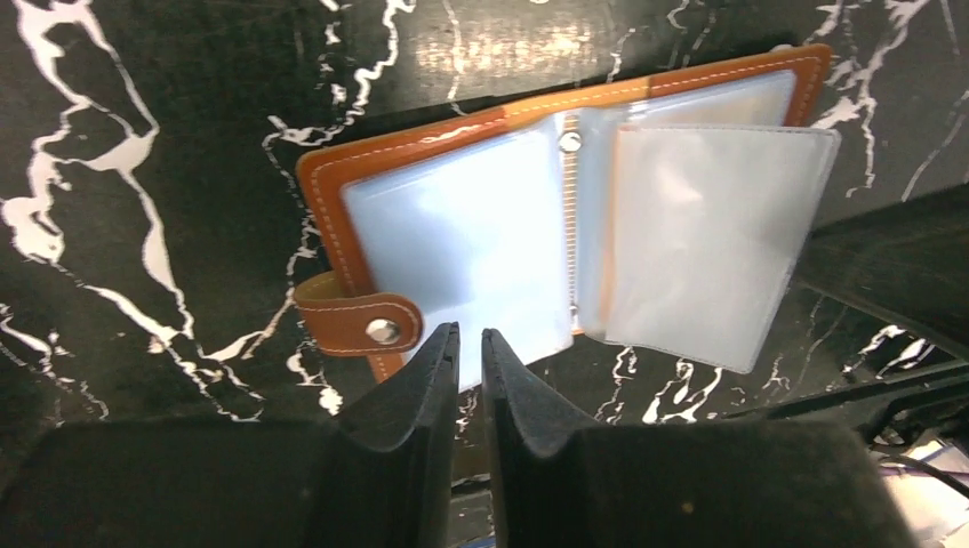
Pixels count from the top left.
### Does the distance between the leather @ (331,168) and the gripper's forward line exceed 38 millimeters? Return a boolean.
True

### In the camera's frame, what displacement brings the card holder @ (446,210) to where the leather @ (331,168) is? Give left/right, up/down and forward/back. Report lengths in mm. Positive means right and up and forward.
[-29, 9, -15]

